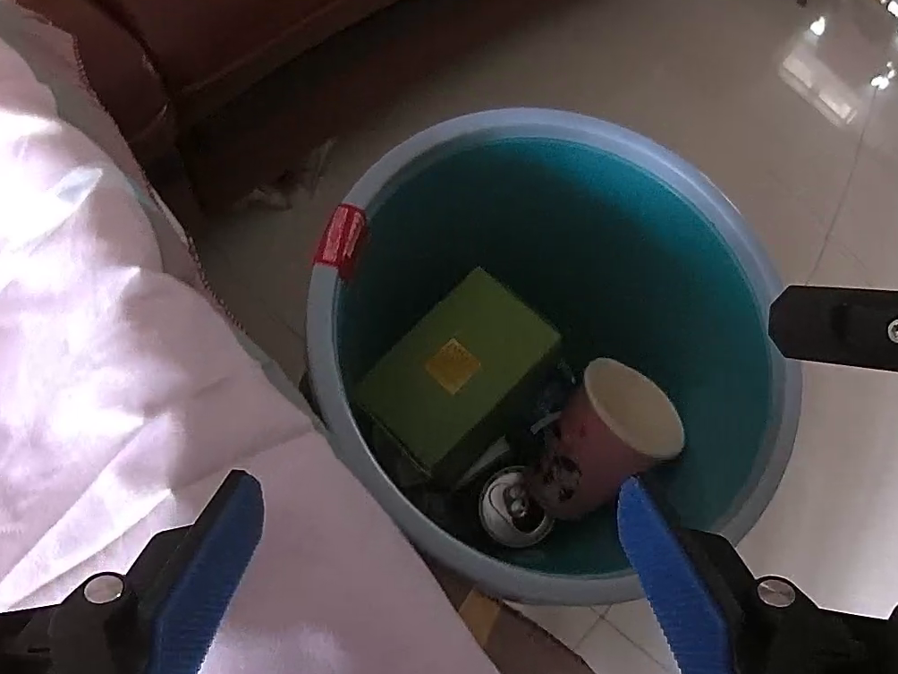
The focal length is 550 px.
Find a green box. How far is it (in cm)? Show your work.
Location: (450, 389)
Edges: (397, 442), (530, 309)
Apparent size = √((530 - 397)² + (442 - 309)²) = 188 px
Actual size ≈ 9.6 cm
Distance = focal length × actual size / apparent size = 550 × 9.6 / 188 = 28.1 cm
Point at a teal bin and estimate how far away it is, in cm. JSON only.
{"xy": [609, 235], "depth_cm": 32.2}
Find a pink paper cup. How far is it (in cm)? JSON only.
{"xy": [619, 426], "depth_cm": 29.5}
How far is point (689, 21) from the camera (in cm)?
103.3
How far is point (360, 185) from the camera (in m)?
0.23
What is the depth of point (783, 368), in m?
0.23
